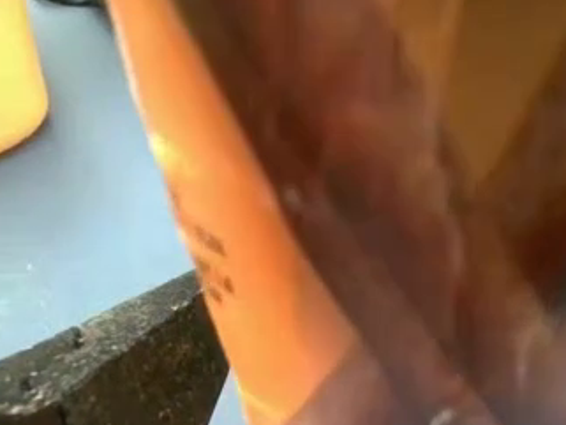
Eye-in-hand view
Question: I'd like the distance from the camera to the point at (119, 108). (in cm)
Answer: ~32.9 centimetres

Question: depth from camera for the point at (101, 291)
(in cm)
Answer: ~23.3 centimetres

Question: Please report the distance between the lens and the point at (80, 186). (in cm)
Answer: ~28.1 centimetres

